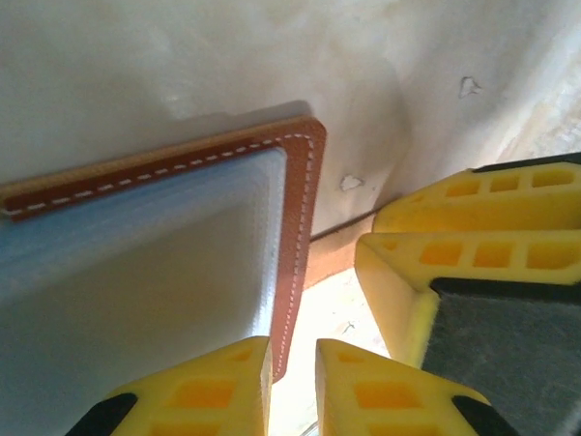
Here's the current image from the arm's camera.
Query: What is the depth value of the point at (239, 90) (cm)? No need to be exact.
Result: 7 centimetres
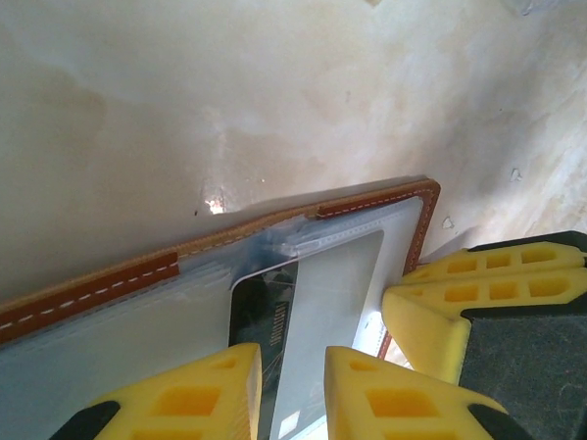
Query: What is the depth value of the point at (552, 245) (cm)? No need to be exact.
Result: 13 centimetres
